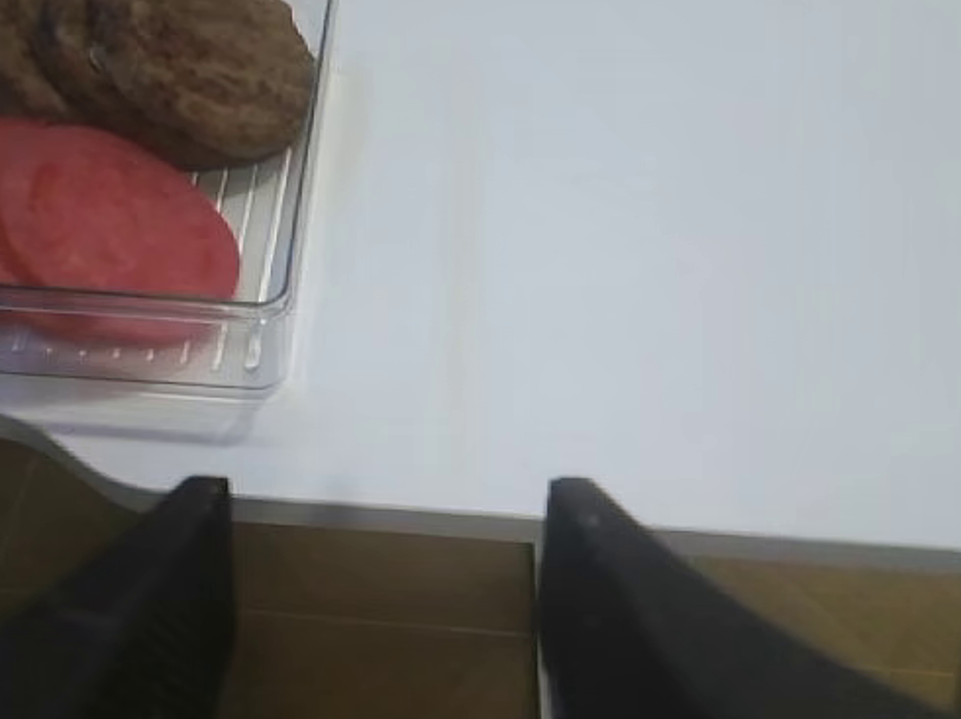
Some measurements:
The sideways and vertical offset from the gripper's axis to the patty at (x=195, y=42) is 2.8 in left and 1.7 in up.
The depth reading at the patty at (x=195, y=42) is 14.0 in.
